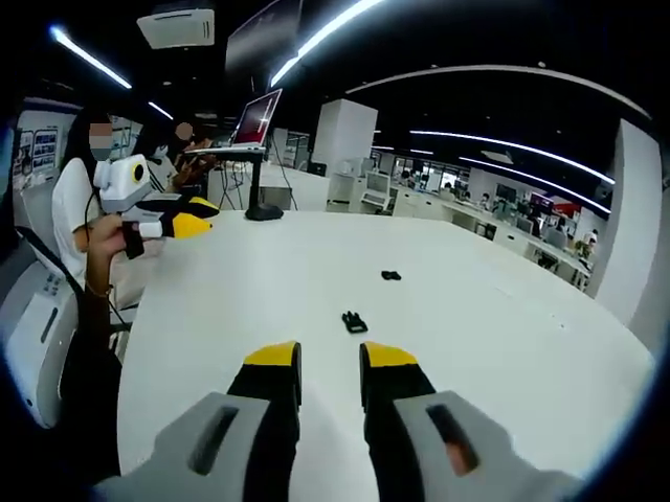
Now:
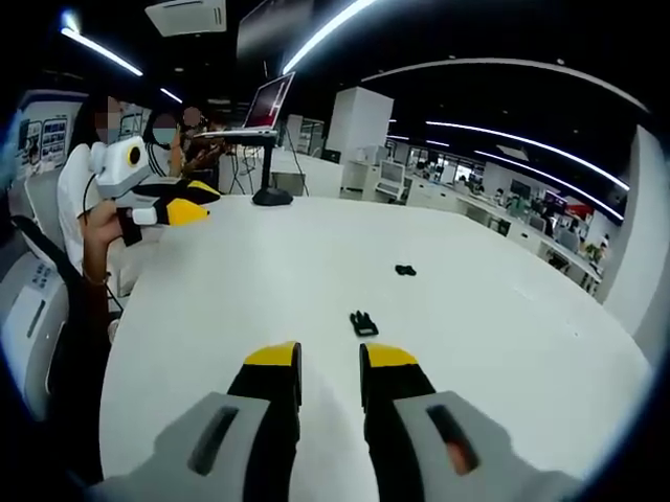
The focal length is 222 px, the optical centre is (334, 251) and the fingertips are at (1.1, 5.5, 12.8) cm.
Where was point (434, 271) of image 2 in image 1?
[422, 276]
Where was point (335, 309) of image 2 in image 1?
[328, 311]
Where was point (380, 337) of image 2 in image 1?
[370, 334]
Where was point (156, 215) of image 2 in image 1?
[162, 229]
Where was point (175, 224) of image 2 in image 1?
[179, 237]
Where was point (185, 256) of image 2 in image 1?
[188, 268]
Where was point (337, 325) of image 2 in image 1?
[331, 326]
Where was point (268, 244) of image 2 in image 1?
[264, 255]
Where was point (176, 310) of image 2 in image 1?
[184, 317]
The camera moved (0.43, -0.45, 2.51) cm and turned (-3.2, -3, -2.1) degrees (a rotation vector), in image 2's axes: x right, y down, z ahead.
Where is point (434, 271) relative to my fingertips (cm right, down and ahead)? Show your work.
Match in image 1: (422, 276)
Lens distortion: small
With the camera's turn undone = (422, 276) rotated by (3.2, 3, 2.1) degrees = (434, 267)
Shift in y = 267 - 271 = -4 px, too small to triangulate
Depth ≈ 34.0 cm
Right of the camera ≈ 16.7 cm
Down from the camera ≈ 3.3 cm
From the fingertips = (right, down, depth) - fingertips = (16.7, 3.3, 34.0) - (1.1, 5.5, 12.8) = (15.6, -2.2, 21.2) cm
If I closed now, would that point be between the fingertips? no
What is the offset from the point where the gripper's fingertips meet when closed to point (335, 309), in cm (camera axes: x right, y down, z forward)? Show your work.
Match in image 1: (328, 311)
Lens distortion: too large to triangulate
Depth ≈ 22.0 cm
Right of the camera = (x - centre x) × depth / focal length = (335 - 334) × 22.0 / 222 = 0.1 cm
Down from the camera = (y - centre y) × depth / focal length = (309 - 251) × 22.0 / 222 = 5.7 cm
From the fingertips = (right, down, depth) - fingertips = (0.1, 5.7, 22.0) - (1.1, 5.5, 12.8) = (-1.0, 0.2, 9.2) cm
If I closed now, would that point be between the fingertips? no
